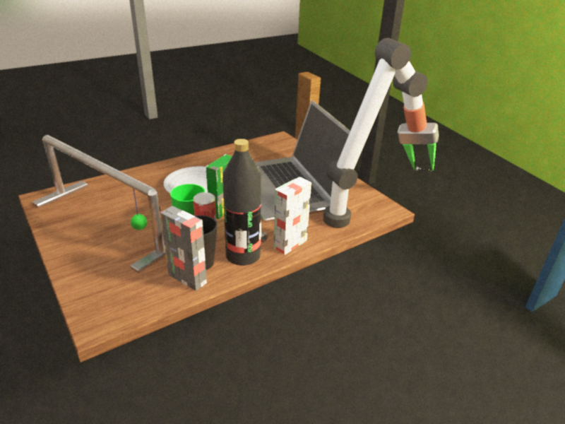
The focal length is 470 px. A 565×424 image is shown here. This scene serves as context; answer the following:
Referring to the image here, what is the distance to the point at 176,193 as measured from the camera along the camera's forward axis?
1.251 m

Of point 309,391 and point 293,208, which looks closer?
point 293,208

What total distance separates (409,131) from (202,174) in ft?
2.152

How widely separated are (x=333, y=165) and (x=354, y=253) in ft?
4.061

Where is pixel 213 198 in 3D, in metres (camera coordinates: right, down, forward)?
(-0.170, -0.032, 1.152)

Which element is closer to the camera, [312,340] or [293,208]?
[293,208]

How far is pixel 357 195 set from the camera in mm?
1445

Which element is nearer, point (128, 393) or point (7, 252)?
point (128, 393)

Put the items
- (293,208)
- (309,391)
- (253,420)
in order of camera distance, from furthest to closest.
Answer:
(309,391), (253,420), (293,208)

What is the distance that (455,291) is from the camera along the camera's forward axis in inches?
86.02

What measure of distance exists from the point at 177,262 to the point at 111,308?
0.169 m

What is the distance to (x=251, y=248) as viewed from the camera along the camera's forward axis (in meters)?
1.126

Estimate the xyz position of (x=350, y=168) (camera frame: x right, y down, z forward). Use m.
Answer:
(0.177, -0.113, 1.212)

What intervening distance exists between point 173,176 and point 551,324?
1.722 m

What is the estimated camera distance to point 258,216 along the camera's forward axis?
1.094m

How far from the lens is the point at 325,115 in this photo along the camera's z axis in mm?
1455

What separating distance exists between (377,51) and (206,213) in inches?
22.41

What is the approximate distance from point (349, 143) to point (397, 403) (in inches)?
40.31

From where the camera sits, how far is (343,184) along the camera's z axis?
3.989 ft

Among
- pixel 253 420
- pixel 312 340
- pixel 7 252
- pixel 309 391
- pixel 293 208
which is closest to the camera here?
pixel 293 208

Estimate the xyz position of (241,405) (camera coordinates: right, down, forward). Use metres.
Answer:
(-0.146, 0.684, 1.654)

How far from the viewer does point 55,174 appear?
133.6cm

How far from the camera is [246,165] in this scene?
3.342 ft
